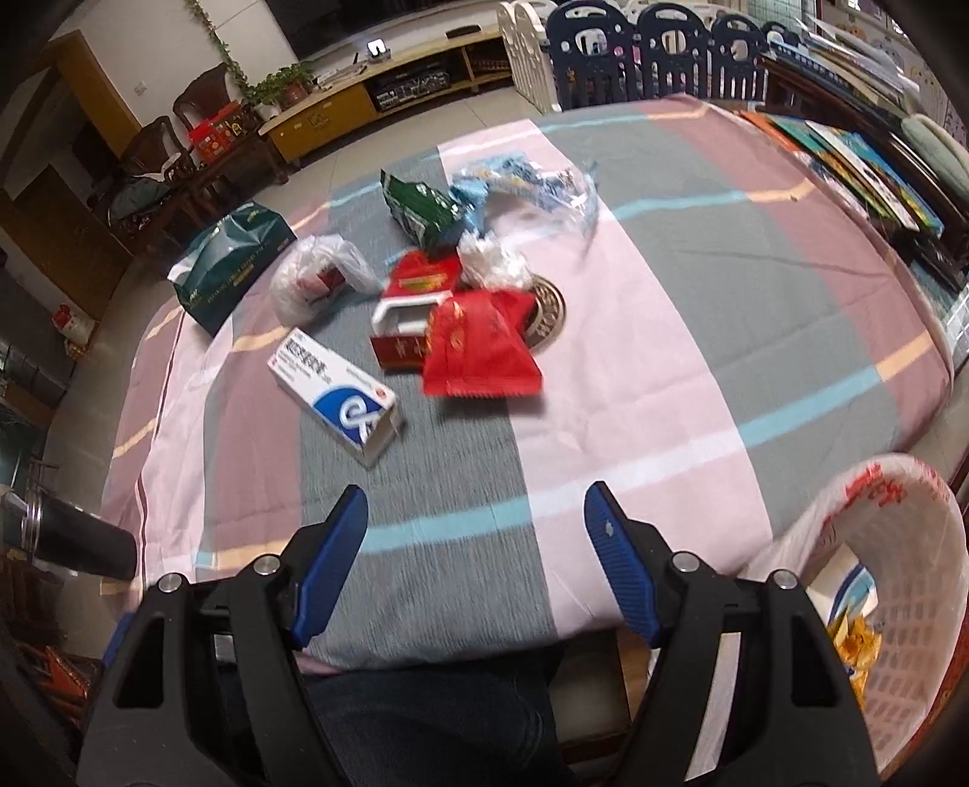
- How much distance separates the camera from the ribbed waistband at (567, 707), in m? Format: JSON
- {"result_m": null}
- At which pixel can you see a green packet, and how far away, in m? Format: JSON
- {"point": [420, 209], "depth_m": 0.260}
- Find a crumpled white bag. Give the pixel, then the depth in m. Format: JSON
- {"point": [315, 279], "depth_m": 0.277}
